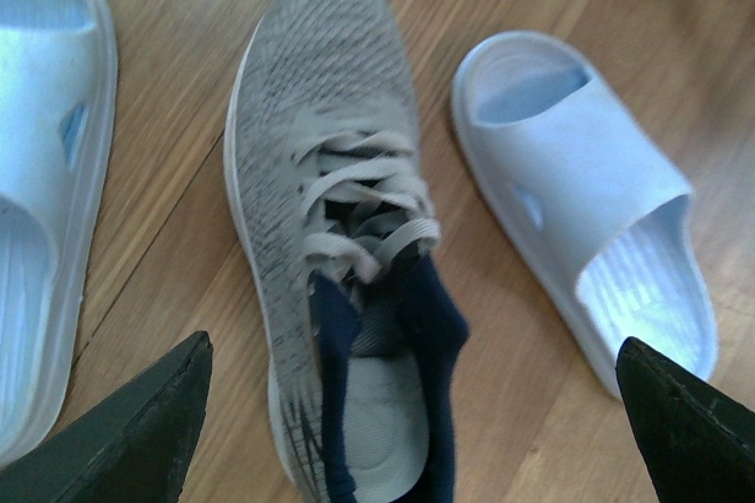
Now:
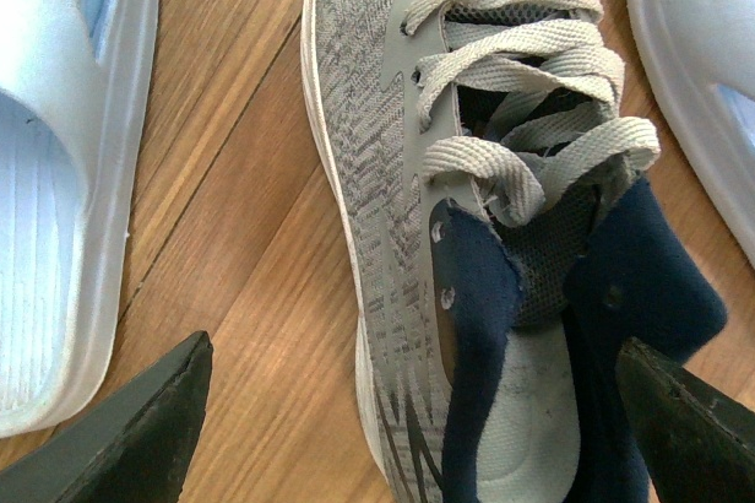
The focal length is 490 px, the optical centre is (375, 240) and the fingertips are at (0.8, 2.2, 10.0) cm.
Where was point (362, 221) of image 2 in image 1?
[268, 283]
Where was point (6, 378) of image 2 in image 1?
out of view
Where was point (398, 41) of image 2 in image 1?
[290, 165]
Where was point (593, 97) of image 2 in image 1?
[401, 207]
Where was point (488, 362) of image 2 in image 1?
[337, 364]
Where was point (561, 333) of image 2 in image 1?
[413, 357]
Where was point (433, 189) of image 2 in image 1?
[309, 263]
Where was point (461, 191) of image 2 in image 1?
[324, 265]
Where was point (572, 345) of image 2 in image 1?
[419, 365]
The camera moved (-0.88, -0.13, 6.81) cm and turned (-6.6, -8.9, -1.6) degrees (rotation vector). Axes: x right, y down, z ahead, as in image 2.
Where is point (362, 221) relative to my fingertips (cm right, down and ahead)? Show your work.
In image 1: (268, 283)
Lens distortion: small, but the parallax is too slight for a reliable depth
Depth by eye ≈ 14.4 cm
Right of the camera = (x - centre x) × depth / focal length = (362 - 375) × 14.4 / 490 = -0.4 cm
Down from the camera = (y - centre y) × depth / focal length = (221 - 240) × 14.4 / 490 = -0.6 cm
From the fingertips = (right, down, depth) - fingertips = (-0.4, -0.6, 14.4) - (0.8, 2.2, 10.0) = (-1.2, -2.8, 4.4) cm
Between the fingers? no
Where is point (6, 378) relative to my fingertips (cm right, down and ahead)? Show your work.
In image 1: out of view, so can't triangulate
Depth by eye ≈ 18.1 cm
Right of the camera ≈ -13.8 cm
Down from the camera ≈ 5.2 cm
From the fingertips = (right, down, depth) - fingertips = (-13.8, 5.2, 18.1) - (0.8, 2.2, 10.0) = (-14.6, 3.0, 8.1) cm
Between the fingers? no
